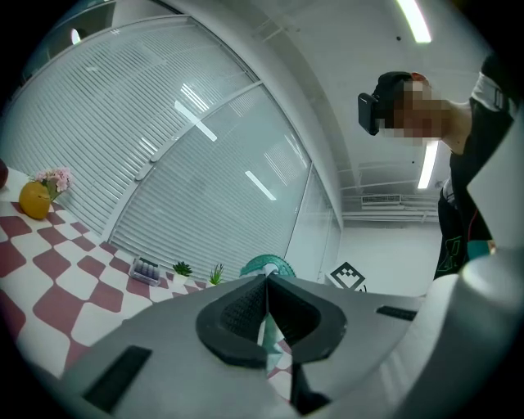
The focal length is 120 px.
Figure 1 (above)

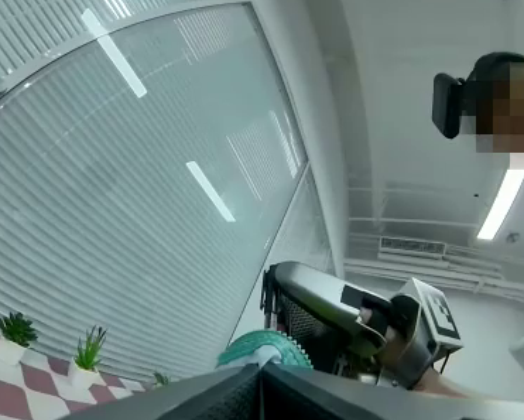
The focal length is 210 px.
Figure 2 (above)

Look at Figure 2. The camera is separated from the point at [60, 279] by 0.35 meters.
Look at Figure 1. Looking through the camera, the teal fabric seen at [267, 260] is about 0.12 meters away.
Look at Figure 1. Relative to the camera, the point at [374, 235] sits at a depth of 2.25 meters.
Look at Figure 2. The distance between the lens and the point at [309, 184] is 1.61 meters.
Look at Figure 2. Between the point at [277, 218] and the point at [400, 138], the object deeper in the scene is the point at [400, 138].
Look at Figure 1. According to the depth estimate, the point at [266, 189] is 0.89 meters from the camera.
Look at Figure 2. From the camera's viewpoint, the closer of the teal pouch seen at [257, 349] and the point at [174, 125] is the teal pouch seen at [257, 349].
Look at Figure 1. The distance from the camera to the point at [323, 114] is 1.62 meters.
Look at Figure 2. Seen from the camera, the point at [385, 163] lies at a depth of 2.26 meters.
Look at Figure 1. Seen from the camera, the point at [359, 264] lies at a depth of 2.12 meters.
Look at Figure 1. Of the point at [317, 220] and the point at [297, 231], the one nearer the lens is the point at [297, 231].
